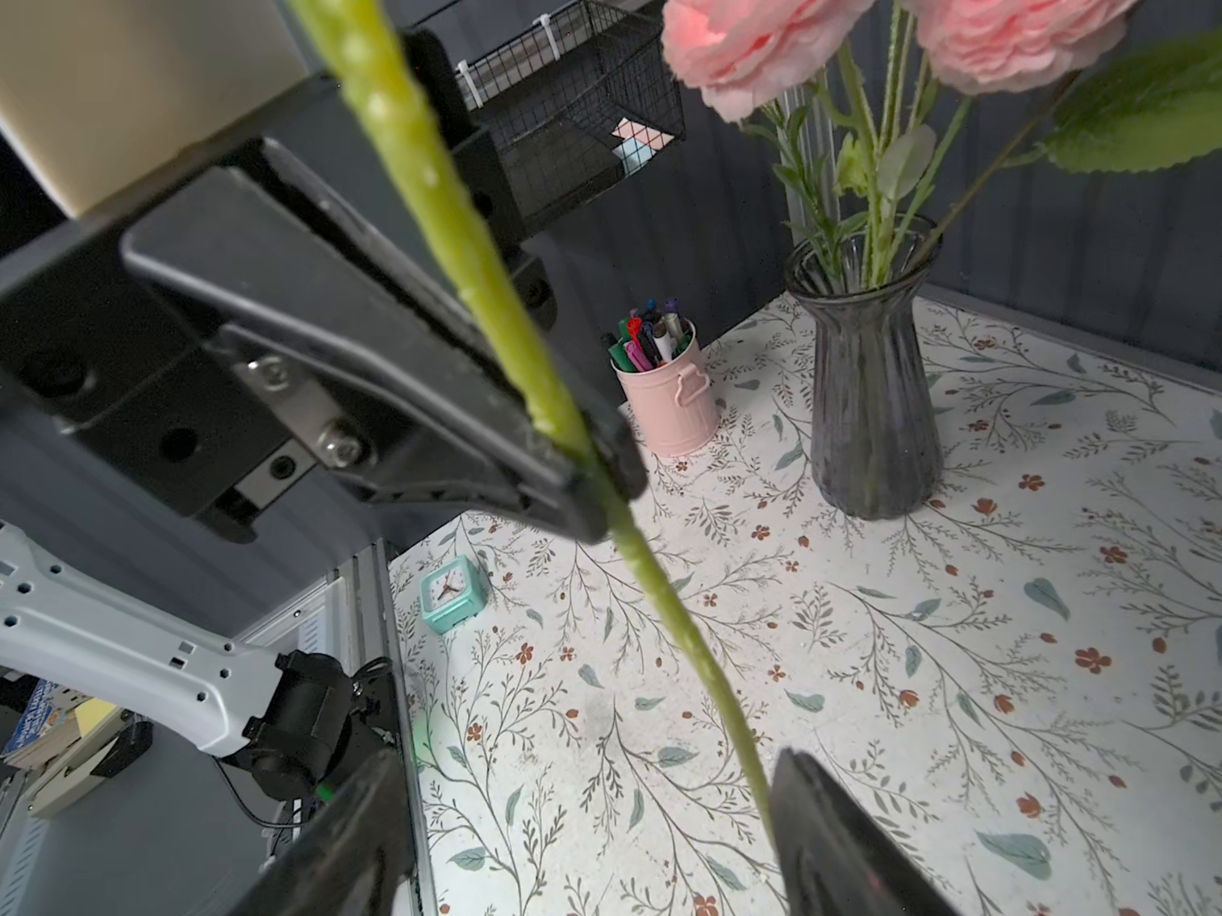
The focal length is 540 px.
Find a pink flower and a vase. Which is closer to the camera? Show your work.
Pink flower: at (998, 45), depth: about 18.9 cm
Vase: at (874, 455), depth: about 43.0 cm
Compare the depths: 18.9 < 43.0
Closer to the camera: pink flower
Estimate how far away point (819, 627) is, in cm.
42.9
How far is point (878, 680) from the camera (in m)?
0.388
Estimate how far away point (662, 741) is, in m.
0.419
